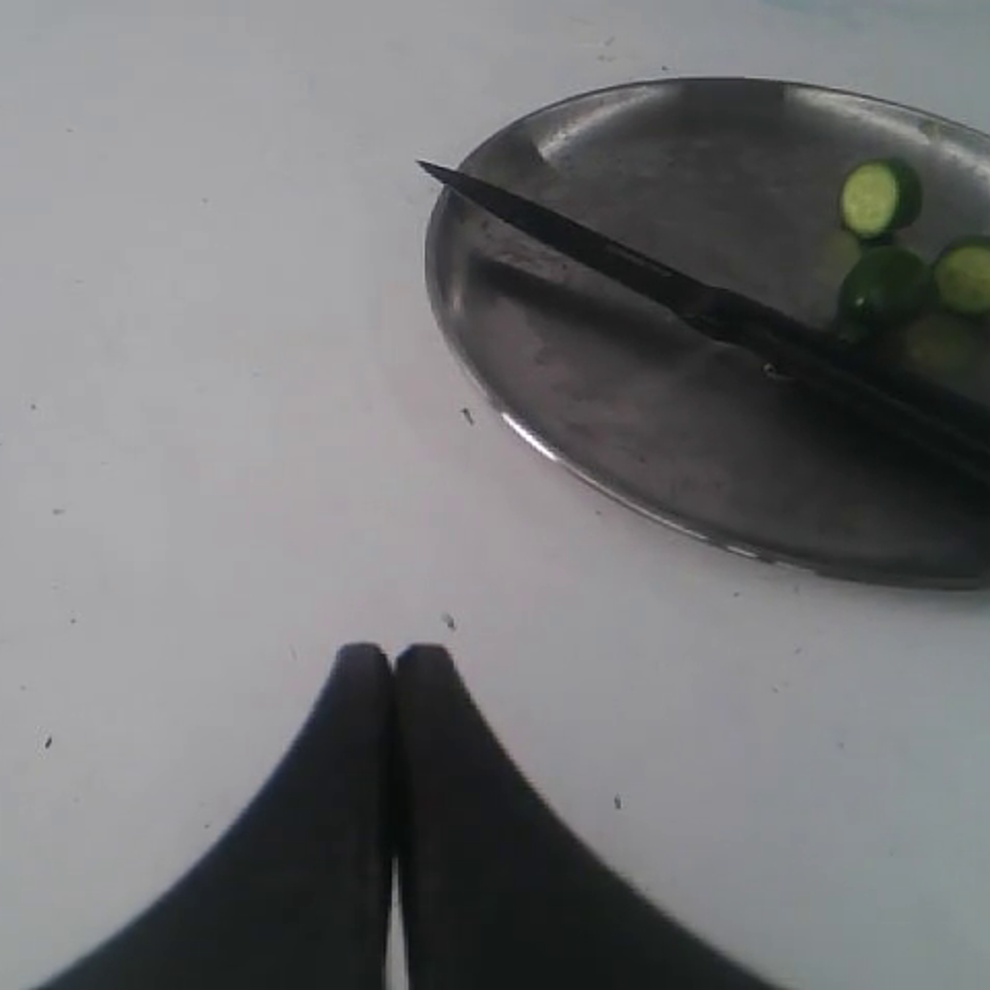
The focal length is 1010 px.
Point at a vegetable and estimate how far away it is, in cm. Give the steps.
Location: (883, 190)
Edge pixels: (869, 161), (891, 229)
Span in the image = √((891 − 869)² + (229 − 161)²) = 71 px
Physical span ≈ 2.8 cm
Distance = focal length × physical span / span in the image = 1010 × 2.8 / 71 = 39.8 cm
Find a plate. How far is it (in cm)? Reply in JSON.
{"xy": [708, 174], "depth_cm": 40.8}
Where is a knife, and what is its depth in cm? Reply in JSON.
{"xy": [951, 427], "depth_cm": 30.2}
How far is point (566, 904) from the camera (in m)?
0.068
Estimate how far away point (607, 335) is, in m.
0.336
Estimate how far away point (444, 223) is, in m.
0.362
